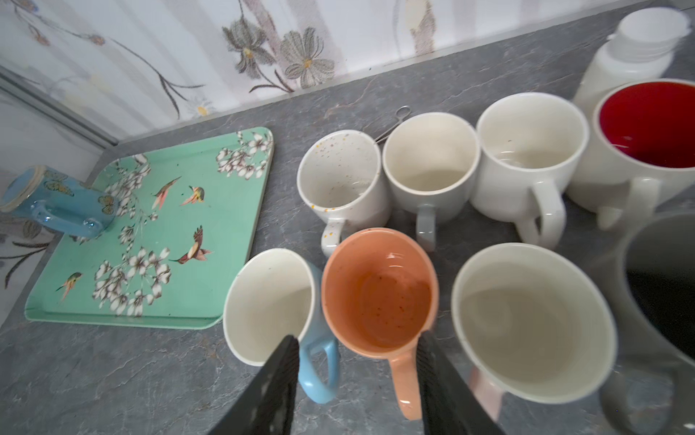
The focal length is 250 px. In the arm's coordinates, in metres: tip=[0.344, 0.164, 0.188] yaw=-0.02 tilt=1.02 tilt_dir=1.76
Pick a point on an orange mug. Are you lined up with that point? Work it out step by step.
Orange mug: pixel (379, 294)
Spot straight below the gripper: (395, 352)
Gap right in the picture ≈ -0.028 m
Gap up in the picture ≈ 0.053 m
Picture right, in the arm's axes = (cos(yaw), sin(yaw)) = (cos(-0.02), sin(-0.02)) = (1.000, -0.020)
Picture up, in the arm's axes = (-sin(yaw), cos(yaw)) = (0.020, 1.000)
Move = gap right · picture right + gap up · picture up = -0.028 · (1.000, -0.020) + 0.053 · (0.020, 1.000) = (-0.027, 0.054) m
Goal = tip + move = (0.344, 0.164) + (-0.027, 0.054) = (0.317, 0.218) m
Length of the move = √((-0.027)² + 0.054²) = 0.060 m
Lined up (within 0.02 m)? 0.060 ≥ 0.02, so no
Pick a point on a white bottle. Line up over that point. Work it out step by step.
White bottle: pixel (632, 45)
Spot straight below the gripper: (395, 352)
Gap right in the picture ≈ 0.213 m
Gap up in the picture ≈ 0.199 m
Picture right, in the arm's axes = (cos(yaw), sin(yaw)) = (cos(-0.02), sin(-0.02)) = (1.000, -0.020)
Picture up, in the arm's axes = (-sin(yaw), cos(yaw)) = (0.020, 1.000)
Move = gap right · picture right + gap up · picture up = 0.213 · (1.000, -0.020) + 0.199 · (0.020, 1.000) = (0.217, 0.195) m
Goal = tip + move = (0.344, 0.164) + (0.217, 0.195) = (0.561, 0.359) m
Length of the move = √(0.217² + 0.195²) = 0.292 m
Lined up already (within 0.02 m)? 0.292 ≥ 0.02, so no
